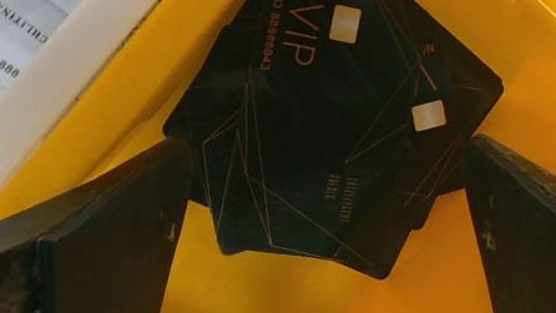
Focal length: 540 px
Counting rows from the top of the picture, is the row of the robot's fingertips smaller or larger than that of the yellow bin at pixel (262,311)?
smaller

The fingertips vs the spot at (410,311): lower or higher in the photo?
higher

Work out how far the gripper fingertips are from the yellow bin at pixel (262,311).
8.0 cm

